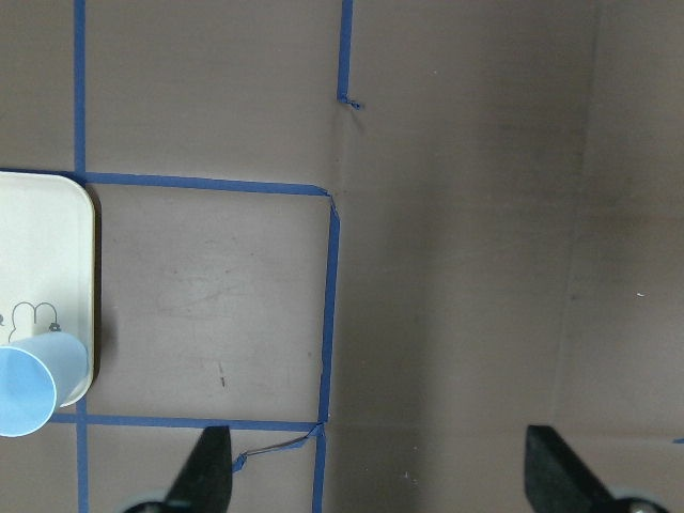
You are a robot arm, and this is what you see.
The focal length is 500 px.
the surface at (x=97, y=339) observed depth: 48.7 cm.
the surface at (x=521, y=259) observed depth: 49.3 cm.
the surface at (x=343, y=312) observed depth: 49.2 cm.
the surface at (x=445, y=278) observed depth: 49.2 cm.
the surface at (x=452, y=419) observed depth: 51.2 cm.
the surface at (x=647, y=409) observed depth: 52.1 cm.
